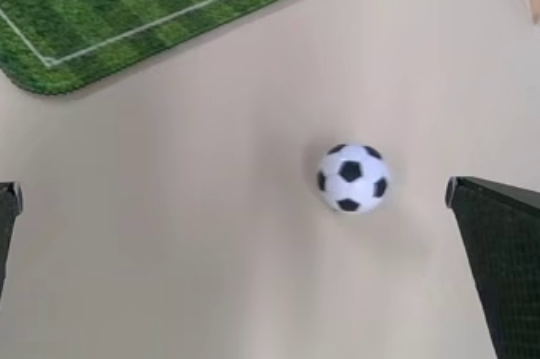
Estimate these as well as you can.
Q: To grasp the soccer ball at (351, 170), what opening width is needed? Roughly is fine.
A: Something like 2cm.
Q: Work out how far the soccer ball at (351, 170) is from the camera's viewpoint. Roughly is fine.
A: It's 18cm away.
